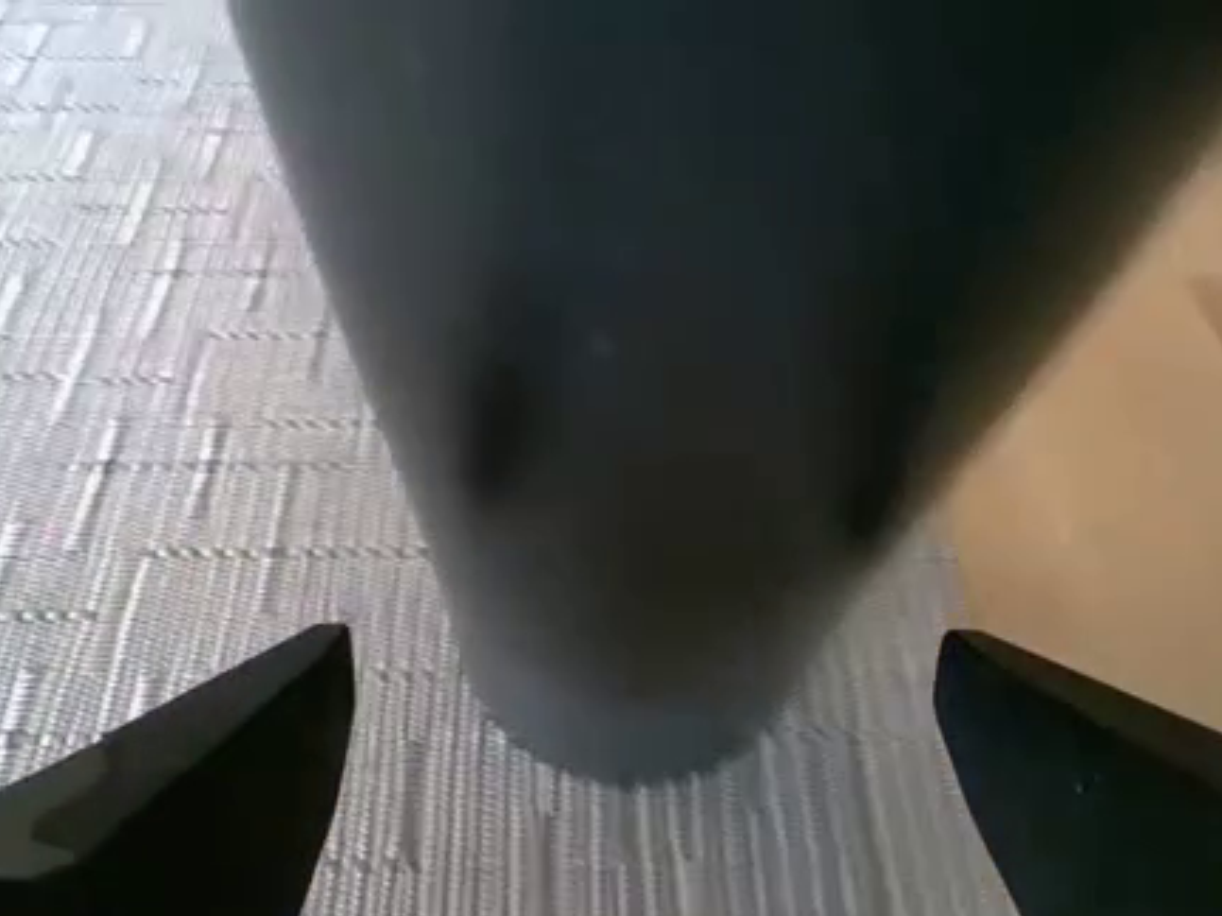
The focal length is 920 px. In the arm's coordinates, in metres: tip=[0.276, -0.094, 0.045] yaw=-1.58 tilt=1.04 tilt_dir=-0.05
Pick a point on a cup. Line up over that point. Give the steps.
Cup: pixel (656, 370)
Spot straight below the gripper: (664, 679)
Error right in the picture ~ -0.008 m
Error up in the picture ~ -0.004 m
Picture right, in the arm's axes = (cos(yaw), sin(yaw)) = (cos(-1.58), sin(-1.58)) = (-0.009, -1.000)
Picture up, in the arm's axes = (-sin(yaw), cos(yaw)) = (1.000, -0.009)
Move = error right * picture right + error up * picture up = -0.008 * (-0.009, -1.000) + (-0.004) * (1.000, -0.009) = (-0.004, 0.008) m
Target = tip + move = (0.276, -0.094) + (-0.004, 0.008) = (0.272, -0.086) m
Distance to move = sqrt((-0.004)**2 + 0.008**2) = 0.009 m
Lined up before the move (within 0.02 m)? 0.009 < 0.02, so yes
